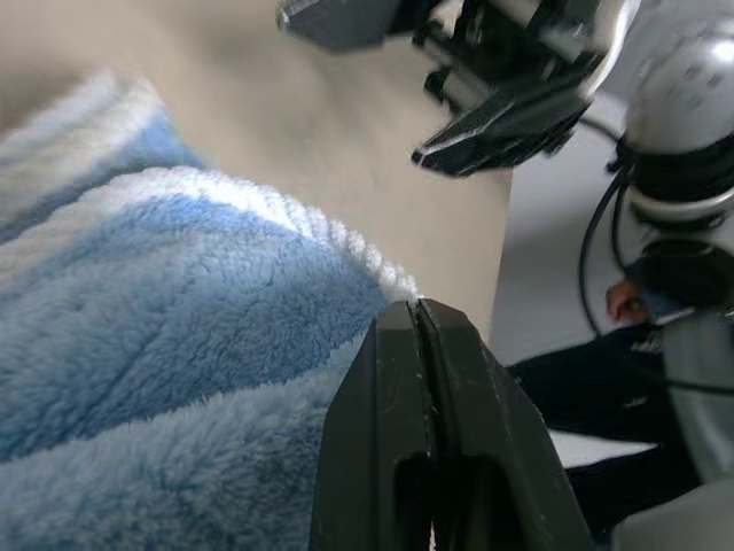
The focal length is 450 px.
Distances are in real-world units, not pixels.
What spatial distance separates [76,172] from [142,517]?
92 millimetres

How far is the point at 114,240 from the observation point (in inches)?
4.16

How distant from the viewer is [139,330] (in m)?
0.091

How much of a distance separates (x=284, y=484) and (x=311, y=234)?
7.9 centimetres

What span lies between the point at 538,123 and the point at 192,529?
0.423ft

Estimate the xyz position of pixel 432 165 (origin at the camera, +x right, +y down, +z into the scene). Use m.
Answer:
(0.016, -0.028, 0.112)

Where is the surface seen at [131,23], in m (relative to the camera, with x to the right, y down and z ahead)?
(-0.098, -0.106, 0.186)

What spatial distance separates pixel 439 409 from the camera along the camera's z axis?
0.213ft

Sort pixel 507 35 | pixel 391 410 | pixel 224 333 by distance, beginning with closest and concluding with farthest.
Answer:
1. pixel 391 410
2. pixel 224 333
3. pixel 507 35

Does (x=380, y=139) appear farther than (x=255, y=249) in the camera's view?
Yes

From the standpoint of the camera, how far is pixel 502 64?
161 millimetres

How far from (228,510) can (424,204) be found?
0.252 metres

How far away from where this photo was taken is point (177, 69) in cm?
19.3

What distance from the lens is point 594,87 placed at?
0.508 feet

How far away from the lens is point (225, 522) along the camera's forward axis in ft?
0.220

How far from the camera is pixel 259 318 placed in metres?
0.108

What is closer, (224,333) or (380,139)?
(224,333)

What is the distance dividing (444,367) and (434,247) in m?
0.222

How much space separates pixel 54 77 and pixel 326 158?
126mm

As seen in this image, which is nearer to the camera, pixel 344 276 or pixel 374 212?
pixel 344 276

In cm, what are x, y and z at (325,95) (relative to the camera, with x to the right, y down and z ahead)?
(-2.5, -10.6, 26.4)

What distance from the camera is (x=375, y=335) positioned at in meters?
0.078

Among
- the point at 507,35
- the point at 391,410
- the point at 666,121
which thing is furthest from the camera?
the point at 666,121
